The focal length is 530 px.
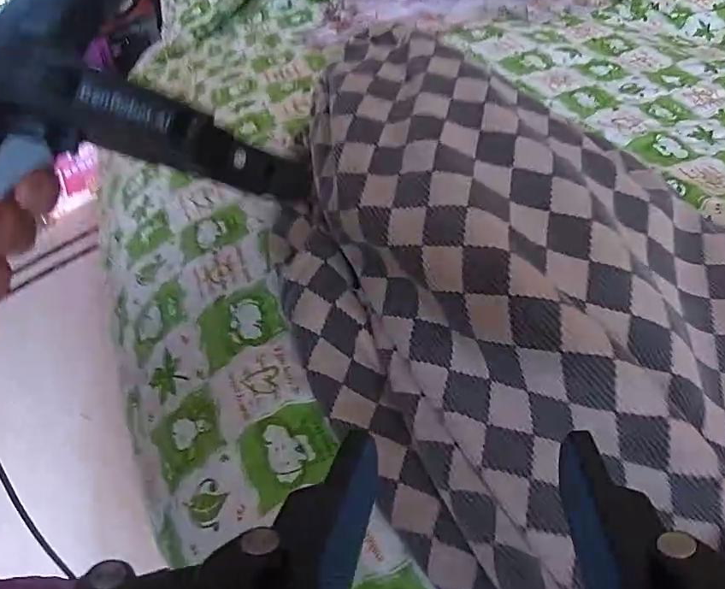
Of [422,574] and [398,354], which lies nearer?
[422,574]

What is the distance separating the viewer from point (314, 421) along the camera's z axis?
21.2 centimetres

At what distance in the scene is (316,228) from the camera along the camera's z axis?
25.5cm

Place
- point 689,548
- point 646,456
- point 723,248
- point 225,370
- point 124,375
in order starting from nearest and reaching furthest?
1. point 689,548
2. point 646,456
3. point 723,248
4. point 225,370
5. point 124,375

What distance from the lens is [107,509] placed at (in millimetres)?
1057

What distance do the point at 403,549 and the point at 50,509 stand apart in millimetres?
1281

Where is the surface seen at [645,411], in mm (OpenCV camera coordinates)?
(81, 34, 134)

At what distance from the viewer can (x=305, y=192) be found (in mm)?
240

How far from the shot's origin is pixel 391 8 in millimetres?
493

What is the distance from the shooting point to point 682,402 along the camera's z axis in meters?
0.136

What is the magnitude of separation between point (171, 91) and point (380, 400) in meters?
0.443

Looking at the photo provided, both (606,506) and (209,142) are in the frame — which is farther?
(209,142)

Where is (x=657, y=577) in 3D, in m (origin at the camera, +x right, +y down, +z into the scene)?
(0.043, 0.044, 0.063)

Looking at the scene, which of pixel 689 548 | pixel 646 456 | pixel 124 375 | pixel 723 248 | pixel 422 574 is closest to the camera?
pixel 689 548

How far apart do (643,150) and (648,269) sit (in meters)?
0.180

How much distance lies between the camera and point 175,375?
25.4 cm

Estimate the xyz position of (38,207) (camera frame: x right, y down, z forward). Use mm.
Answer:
(-124, -32, 169)

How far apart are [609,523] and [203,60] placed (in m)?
0.596

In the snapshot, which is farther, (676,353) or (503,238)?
(503,238)

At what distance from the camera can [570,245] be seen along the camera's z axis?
0.165 metres

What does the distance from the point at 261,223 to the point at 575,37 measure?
35.9 centimetres

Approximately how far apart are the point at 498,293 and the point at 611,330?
0.125 feet

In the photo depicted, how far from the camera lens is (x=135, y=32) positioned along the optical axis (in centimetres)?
212.7
